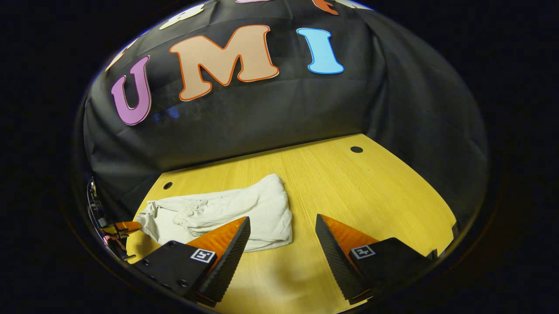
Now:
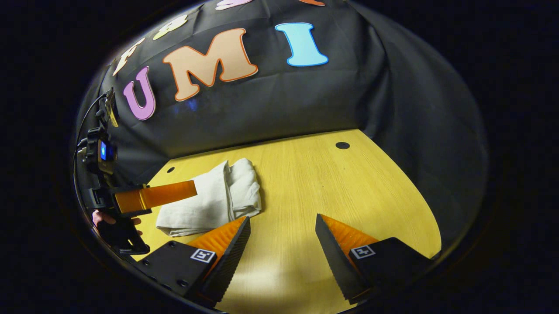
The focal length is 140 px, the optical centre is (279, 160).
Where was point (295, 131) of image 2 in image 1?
[309, 138]
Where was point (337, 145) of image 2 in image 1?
[351, 149]
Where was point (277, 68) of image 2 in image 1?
[298, 73]
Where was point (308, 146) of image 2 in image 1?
[326, 152]
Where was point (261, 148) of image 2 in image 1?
[277, 156]
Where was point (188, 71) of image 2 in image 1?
[199, 65]
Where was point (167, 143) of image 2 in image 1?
[161, 153]
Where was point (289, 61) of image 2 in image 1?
[310, 67]
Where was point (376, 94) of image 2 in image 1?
[377, 102]
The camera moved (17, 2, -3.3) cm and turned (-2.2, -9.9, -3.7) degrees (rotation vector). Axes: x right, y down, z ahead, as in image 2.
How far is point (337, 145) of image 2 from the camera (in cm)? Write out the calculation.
Same point in image 1: (351, 149)
Lens distortion: too large to triangulate
Depth ≈ 50.4 cm
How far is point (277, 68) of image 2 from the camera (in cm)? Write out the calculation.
Same point in image 1: (298, 73)
Lens distortion: too large to triangulate
Depth ≈ 41.6 cm
